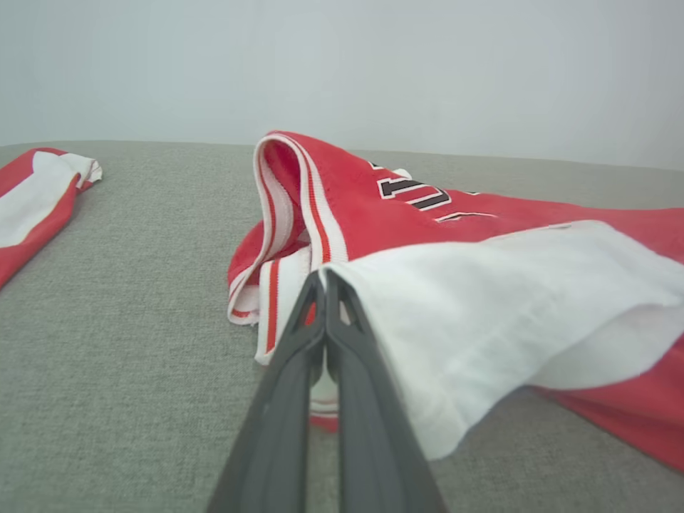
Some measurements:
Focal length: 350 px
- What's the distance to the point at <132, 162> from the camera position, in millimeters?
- about 313 millimeters
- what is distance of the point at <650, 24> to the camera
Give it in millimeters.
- about 526 millimeters
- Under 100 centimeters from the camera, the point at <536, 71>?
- yes
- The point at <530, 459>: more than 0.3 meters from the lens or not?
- no
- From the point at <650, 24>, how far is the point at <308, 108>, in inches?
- about 20.9 inches
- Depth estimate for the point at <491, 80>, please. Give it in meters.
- about 0.550 meters
